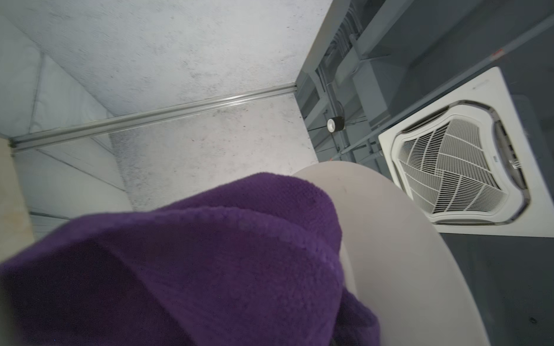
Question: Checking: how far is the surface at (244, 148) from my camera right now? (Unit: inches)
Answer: 31.0 in

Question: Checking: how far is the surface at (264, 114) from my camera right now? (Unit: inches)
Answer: 32.4 in

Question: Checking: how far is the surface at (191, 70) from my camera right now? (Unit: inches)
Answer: 23.8 in

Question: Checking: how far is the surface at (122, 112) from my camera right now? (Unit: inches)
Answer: 26.4 in

